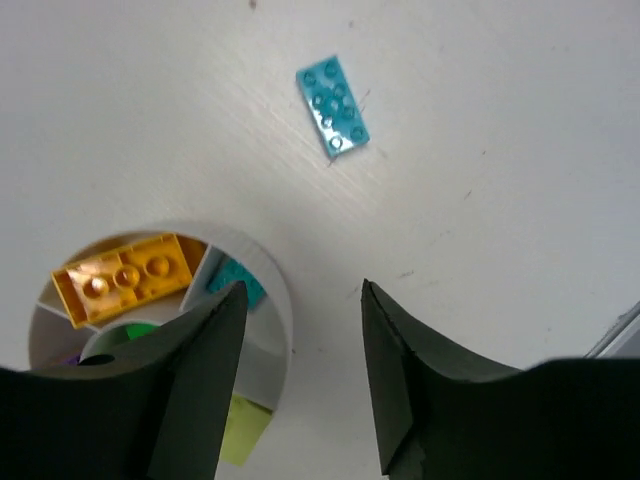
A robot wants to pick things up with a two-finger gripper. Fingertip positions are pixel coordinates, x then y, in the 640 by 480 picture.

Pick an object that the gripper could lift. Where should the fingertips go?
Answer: [[299, 125], [365, 95]]

